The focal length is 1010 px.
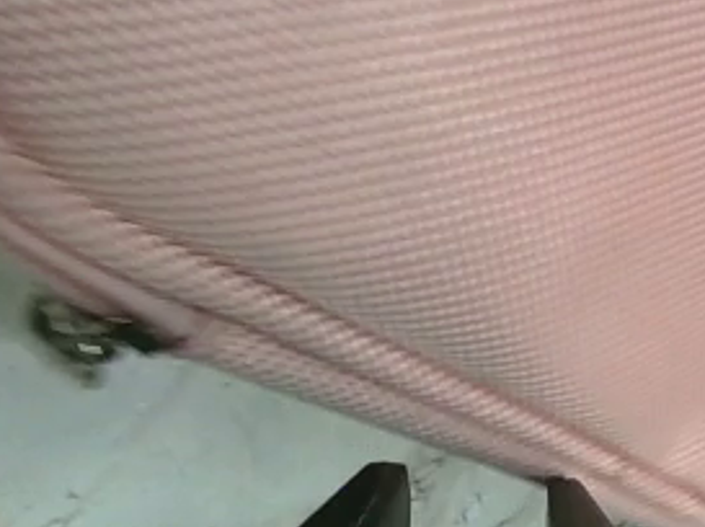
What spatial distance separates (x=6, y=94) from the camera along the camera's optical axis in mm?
96

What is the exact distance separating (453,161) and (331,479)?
0.14m

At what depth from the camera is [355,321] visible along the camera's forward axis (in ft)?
0.38

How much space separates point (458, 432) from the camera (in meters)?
0.13

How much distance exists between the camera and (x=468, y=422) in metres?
0.13

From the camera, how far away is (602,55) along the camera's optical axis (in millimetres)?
116

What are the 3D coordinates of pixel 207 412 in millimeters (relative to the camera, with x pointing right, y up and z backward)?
(-29, -31, -212)

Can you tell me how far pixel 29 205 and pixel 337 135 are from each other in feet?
0.10

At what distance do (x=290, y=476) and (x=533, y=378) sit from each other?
11.3 centimetres

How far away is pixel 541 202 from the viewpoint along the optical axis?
118 millimetres

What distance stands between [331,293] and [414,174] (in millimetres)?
16

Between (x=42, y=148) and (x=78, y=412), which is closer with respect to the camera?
(x=42, y=148)

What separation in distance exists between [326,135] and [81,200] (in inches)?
0.94

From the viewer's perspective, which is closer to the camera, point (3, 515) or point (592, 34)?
point (592, 34)

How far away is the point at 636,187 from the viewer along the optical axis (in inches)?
4.92

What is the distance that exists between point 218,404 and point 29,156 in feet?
0.39

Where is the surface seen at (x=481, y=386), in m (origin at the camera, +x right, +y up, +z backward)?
(0.016, -0.015, -0.125)

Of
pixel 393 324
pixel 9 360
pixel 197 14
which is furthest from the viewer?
pixel 9 360

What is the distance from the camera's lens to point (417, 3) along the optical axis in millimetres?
103

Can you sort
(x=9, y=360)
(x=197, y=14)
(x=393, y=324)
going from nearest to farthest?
(x=197, y=14) < (x=393, y=324) < (x=9, y=360)

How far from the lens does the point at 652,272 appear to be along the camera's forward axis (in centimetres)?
13.2

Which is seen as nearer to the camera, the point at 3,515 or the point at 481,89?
the point at 481,89

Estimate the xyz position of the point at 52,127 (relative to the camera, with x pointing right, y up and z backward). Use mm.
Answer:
(-26, 12, -97)
